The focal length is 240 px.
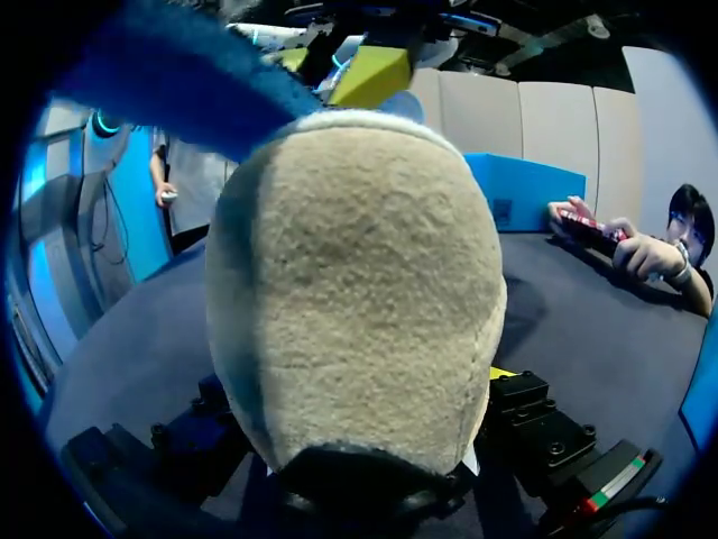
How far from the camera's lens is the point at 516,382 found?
0.07 m

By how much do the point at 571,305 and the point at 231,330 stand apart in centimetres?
26.0

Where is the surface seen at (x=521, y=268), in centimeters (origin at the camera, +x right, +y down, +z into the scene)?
(18.0, -0.9, 25.1)

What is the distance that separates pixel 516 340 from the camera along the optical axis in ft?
0.48

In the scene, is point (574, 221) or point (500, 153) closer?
point (574, 221)

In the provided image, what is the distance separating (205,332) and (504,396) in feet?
0.72

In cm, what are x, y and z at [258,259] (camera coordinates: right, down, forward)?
(-2.3, -0.3, 4.3)

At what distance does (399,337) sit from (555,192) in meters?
0.51

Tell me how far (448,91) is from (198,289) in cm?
234.6

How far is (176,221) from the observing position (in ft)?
2.12

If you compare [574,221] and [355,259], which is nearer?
[355,259]

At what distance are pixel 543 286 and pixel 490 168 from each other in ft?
0.76

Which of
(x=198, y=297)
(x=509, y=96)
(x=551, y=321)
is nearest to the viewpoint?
(x=551, y=321)

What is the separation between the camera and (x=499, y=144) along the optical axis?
5.756ft

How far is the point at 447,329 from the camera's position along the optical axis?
0.158 ft

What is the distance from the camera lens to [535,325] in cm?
15.8

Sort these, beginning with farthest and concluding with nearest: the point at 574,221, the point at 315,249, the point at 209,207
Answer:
the point at 209,207 → the point at 574,221 → the point at 315,249

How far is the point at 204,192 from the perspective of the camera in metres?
0.70

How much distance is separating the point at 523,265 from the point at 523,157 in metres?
2.30

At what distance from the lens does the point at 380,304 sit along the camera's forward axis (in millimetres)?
44

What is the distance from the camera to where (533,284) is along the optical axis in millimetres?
214

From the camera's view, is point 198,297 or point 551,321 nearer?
point 551,321

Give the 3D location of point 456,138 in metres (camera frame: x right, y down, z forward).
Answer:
(0.737, -1.244, 1.790)
